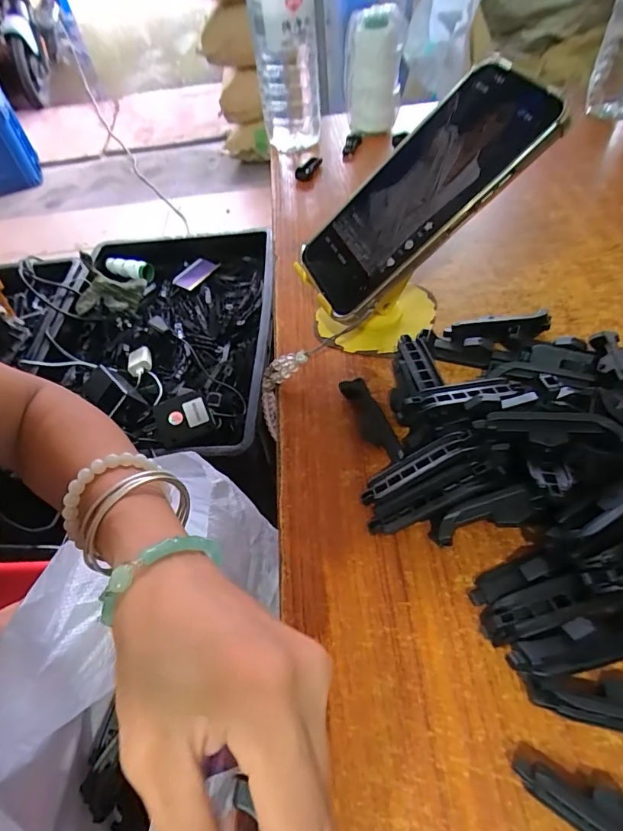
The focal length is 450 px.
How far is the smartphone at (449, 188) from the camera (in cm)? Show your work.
Edges: (316, 287), (538, 82)
Physical span parallel to the image plane ≈ 19.1 cm
Span in pixels = √((538 − 316)² + (287 − 82)²) = 302 px
Distance = focal length × physical span / span in pixels = 450 × 19.1 / 302 = 28.5 cm
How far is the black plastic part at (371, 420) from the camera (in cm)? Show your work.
Edges: (347, 380), (393, 463)
Physical span parallel to the image plane ≈ 6.1 cm
Span in pixels = √((393 − 347)² + (463 − 380)²) = 95 px
Distance = focal length × physical span / span in pixels = 450 × 6.1 / 95 = 28.9 cm
